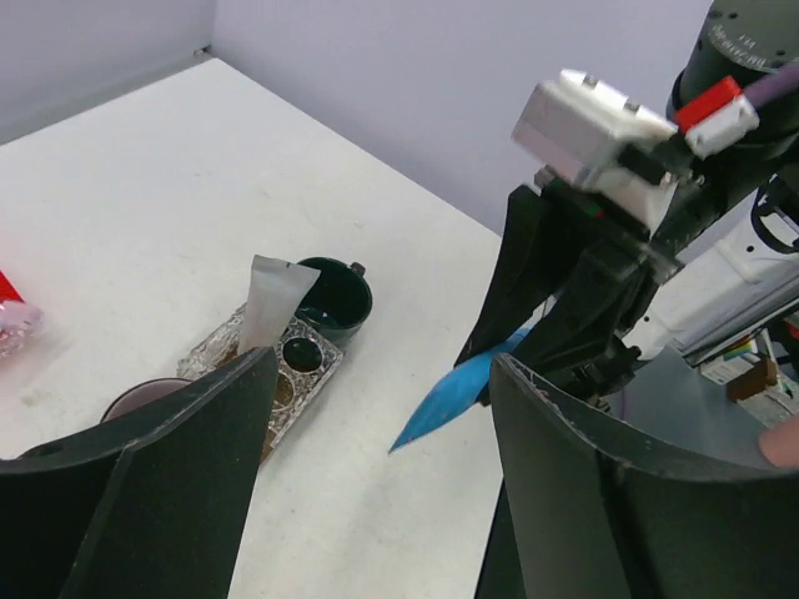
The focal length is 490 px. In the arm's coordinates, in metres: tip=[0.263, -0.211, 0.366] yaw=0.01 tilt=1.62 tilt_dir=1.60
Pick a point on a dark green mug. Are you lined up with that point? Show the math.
Dark green mug: pixel (337, 305)
Going straight down, the gripper lands at: (220, 597)
Error right in the image ≈ 0.050 m
Error up in the image ≈ 0.281 m
Image right, in the arm's axes = (cos(yaw), sin(yaw)) = (cos(0.01), sin(0.01)) = (1.000, 0.010)
Image up, in the arm's axes = (-sin(yaw), cos(yaw)) = (-0.010, 1.000)
Move = error right * image right + error up * image up = 0.050 * (1.000, 0.010) + 0.281 * (-0.010, 1.000) = (0.047, 0.282) m
New position = tip + move = (0.263, -0.211) + (0.047, 0.282) = (0.310, 0.071) m
Distance to move = sqrt(0.047^2 + 0.282^2) = 0.286 m
Lined up (within 0.02 m)? 0.286 >= 0.02, so no
